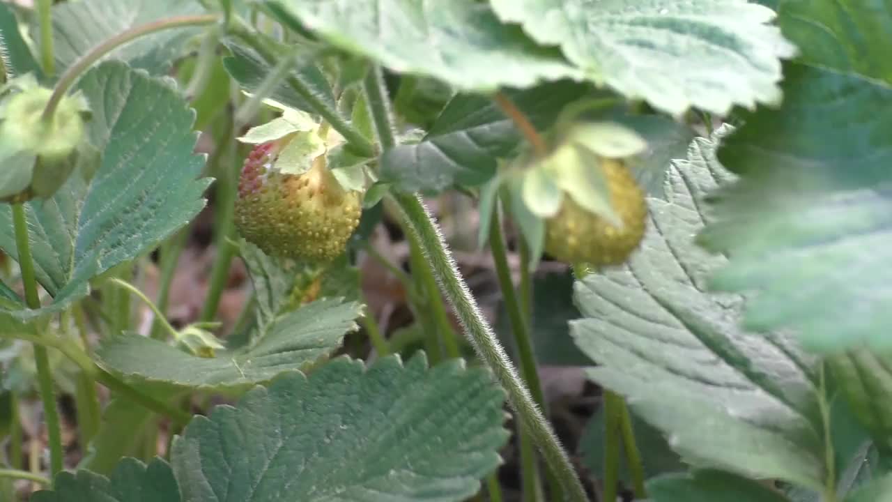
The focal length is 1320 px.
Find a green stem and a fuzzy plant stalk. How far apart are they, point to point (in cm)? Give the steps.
Green stem: at (39, 350), depth ≈ 23.4 cm
Fuzzy plant stalk: at (522, 352), depth ≈ 25.1 cm
Offset across the image ≈ 8.6 cm
Depth offset = 25.1 − 23.4 = 1.7 cm
Total distance = √(offset across the image² + depth offset²) = √(8.6² + 1.7²) = 8.8 cm
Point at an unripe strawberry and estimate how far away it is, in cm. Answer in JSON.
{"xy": [295, 207], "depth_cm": 21.8}
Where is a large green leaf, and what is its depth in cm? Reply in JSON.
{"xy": [700, 348], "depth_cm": 19.4}
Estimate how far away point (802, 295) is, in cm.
16.3
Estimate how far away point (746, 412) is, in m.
0.19
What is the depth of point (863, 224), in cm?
16.9
